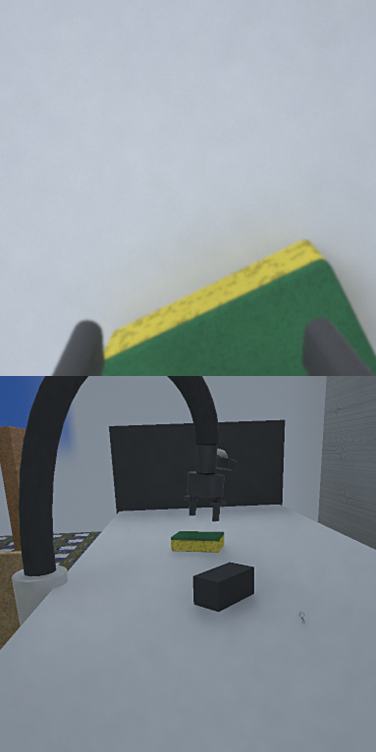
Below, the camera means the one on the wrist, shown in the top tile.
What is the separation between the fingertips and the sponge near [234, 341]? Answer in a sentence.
Right now, the sponge near [234, 341] is 37 mm from the gripper tips.
